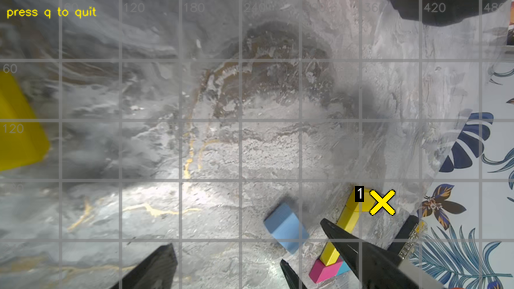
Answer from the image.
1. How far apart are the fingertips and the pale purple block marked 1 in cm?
The gap between the jaw tips and the pale purple block marked 1 is about 30.9cm.
